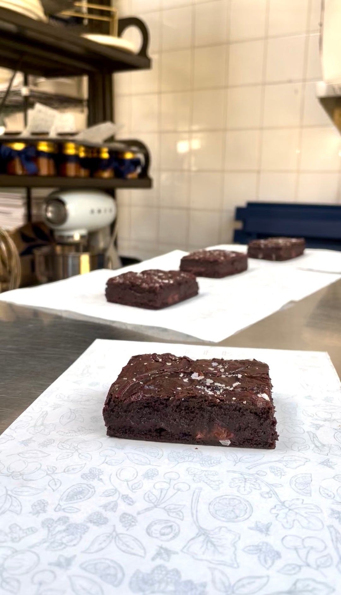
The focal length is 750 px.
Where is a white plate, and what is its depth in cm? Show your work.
Location: (111, 41)
Edge pixels: (82, 34), (135, 48)
Span in the image = √((135 − 82)² + (48 − 34)²) = 55 px
True span ≈ 18.5 cm
Depth = focal length × true span ÷ span in the image = 750 × 18.5 ÷ 55 = 252.3 cm
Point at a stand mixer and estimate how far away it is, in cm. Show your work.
Location: (78, 235)
Edge pixels: (56, 280), (98, 191)
Span in the image = √((98 − 56)² + (280 − 191)²) = 98 px
True span ≈ 34.1 cm
Depth = focal length × true span ÷ span in the image = 750 × 34.1 ÷ 98 = 261.0 cm
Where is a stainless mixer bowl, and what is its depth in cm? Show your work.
Location: (65, 262)
Edge pixels: (34, 264), (105, 259)
Span in the image = √((105 − 34)² + (264 − 259)²) = 71 px
True span ≈ 24.3 cm
Depth = focal length × true span ÷ span in the image = 750 × 24.3 ÷ 71 = 256.7 cm
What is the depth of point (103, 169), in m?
2.675
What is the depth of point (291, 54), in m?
3.081
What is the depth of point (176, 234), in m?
3.532
